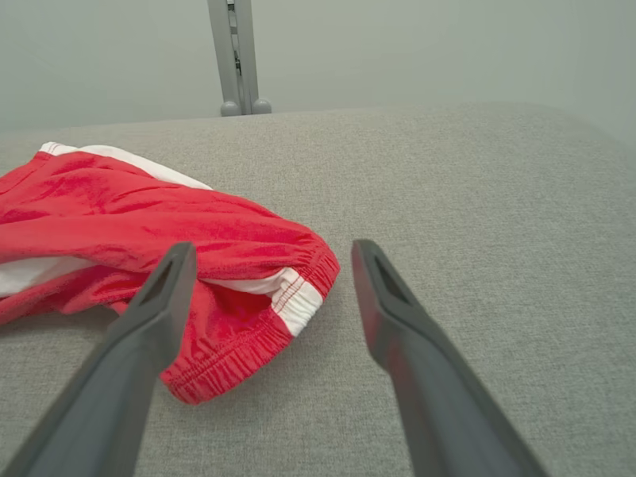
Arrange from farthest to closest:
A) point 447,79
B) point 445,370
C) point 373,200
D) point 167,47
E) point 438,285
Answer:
1. point 447,79
2. point 167,47
3. point 373,200
4. point 438,285
5. point 445,370

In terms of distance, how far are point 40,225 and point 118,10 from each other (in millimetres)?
652

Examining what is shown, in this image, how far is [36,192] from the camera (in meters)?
0.271

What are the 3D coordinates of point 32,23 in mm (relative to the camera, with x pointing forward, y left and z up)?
(656, 545, 415)

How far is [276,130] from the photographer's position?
1.391ft

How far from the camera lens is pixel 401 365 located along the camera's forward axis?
0.262 feet

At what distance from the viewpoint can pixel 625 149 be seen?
0.413 metres

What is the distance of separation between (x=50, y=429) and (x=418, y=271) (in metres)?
0.239

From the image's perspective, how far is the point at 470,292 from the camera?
0.259 metres

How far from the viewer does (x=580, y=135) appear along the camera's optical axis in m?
0.429

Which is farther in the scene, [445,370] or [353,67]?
[353,67]

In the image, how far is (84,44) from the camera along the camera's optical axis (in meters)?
0.693

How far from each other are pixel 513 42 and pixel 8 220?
0.871 metres

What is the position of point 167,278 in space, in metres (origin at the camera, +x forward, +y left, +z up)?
(0.089, 0.035, -0.010)

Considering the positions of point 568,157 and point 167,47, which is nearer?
point 568,157

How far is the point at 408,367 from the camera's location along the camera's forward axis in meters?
0.077

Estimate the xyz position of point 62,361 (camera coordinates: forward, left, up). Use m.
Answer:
(0.211, 0.147, -0.072)

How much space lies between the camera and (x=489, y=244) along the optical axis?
28.9 centimetres

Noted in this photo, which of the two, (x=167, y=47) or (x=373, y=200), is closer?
(x=373, y=200)

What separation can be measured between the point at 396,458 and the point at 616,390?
12.1 centimetres

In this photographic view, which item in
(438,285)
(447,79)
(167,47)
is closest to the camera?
(438,285)

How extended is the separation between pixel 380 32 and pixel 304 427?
739mm

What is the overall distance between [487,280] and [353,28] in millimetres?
631
